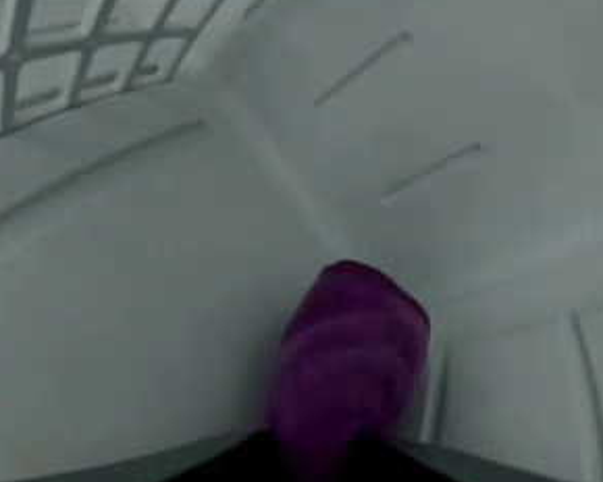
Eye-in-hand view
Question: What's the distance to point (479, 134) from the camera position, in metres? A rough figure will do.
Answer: About 0.13 metres.

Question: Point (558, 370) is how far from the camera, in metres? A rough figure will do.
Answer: About 0.09 metres.

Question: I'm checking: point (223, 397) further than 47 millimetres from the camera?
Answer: Yes.

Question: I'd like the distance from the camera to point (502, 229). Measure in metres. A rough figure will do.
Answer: About 0.14 metres.

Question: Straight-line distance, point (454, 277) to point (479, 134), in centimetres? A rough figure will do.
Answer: About 8 centimetres.

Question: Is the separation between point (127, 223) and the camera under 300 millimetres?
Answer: Yes.

